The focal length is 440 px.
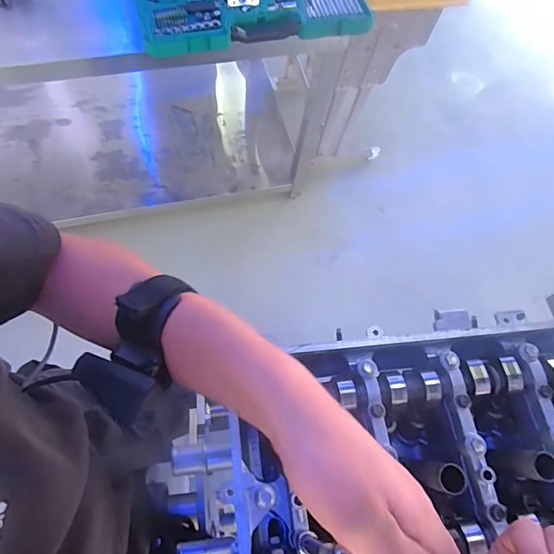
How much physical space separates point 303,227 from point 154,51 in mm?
842

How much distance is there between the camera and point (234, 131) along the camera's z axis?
1.719 metres

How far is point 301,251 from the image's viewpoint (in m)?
1.615

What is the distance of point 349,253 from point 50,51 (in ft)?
3.635

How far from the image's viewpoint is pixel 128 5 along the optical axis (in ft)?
3.324

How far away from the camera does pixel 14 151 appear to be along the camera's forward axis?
1549mm

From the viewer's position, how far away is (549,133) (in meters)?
2.097

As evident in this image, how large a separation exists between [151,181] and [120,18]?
639mm

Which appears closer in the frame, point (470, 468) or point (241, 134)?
point (470, 468)

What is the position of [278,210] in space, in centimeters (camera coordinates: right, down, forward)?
(0.2, -25.5, 163.4)

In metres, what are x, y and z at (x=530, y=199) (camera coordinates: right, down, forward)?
(1.167, -0.364, 2.068)

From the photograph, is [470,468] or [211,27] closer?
[470,468]

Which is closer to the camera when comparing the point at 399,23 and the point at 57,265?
the point at 57,265

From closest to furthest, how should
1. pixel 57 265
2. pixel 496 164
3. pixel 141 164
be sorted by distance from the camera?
1. pixel 57 265
2. pixel 141 164
3. pixel 496 164

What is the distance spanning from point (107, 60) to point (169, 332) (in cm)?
91.3

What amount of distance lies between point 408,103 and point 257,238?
37.87 inches

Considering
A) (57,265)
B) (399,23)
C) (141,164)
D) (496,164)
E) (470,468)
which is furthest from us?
(496,164)

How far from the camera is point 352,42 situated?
1.271 metres

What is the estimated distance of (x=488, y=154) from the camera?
2026 millimetres

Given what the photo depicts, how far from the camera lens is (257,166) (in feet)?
5.482

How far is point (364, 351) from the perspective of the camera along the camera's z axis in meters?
0.465

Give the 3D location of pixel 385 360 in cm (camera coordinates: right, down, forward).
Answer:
(11.5, 8.8, 48.0)

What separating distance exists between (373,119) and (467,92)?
651 millimetres
